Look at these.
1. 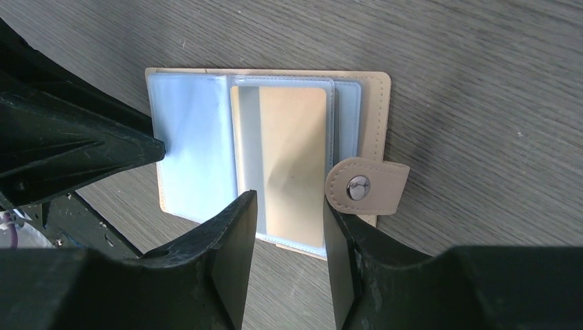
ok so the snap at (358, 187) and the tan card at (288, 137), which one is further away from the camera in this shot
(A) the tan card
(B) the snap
A
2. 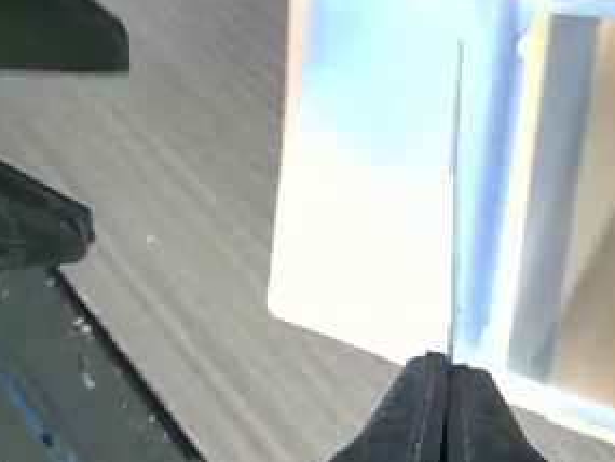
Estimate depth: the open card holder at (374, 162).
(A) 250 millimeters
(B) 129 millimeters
A
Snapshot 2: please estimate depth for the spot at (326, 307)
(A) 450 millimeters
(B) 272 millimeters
B
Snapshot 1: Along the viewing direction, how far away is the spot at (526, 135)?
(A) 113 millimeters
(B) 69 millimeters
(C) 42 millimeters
A
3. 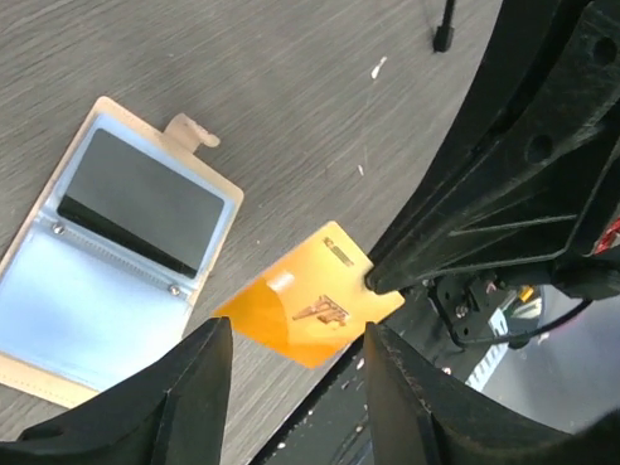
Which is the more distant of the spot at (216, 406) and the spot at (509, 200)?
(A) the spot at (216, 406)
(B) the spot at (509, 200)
B
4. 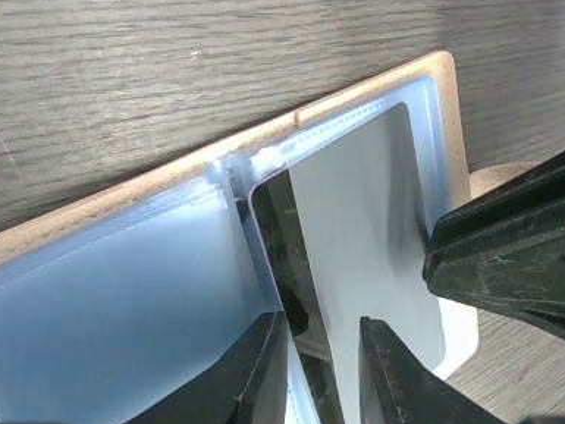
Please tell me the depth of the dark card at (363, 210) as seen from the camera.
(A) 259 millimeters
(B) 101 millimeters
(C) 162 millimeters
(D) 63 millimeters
C
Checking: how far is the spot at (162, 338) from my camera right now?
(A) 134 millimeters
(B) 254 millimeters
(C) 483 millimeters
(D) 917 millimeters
A
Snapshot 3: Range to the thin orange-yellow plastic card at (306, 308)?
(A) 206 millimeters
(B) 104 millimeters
A
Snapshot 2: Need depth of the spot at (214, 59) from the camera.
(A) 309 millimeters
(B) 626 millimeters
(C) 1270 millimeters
A
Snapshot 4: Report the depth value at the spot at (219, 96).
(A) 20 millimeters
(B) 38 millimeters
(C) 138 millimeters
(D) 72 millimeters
C
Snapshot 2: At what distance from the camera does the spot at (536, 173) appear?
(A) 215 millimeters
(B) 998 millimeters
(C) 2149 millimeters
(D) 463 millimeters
A
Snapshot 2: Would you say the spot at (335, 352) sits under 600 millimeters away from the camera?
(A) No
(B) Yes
B
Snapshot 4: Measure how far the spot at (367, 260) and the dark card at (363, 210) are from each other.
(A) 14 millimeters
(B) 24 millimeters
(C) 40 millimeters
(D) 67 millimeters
A
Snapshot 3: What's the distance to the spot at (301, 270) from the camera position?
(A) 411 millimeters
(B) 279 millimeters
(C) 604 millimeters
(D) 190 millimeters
D
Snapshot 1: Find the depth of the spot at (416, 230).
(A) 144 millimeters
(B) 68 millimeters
A
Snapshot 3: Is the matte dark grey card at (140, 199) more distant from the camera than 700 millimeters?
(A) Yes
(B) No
B
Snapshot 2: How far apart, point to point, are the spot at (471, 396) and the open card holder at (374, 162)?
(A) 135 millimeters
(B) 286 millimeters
A
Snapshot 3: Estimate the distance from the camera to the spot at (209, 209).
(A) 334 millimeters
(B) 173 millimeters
A
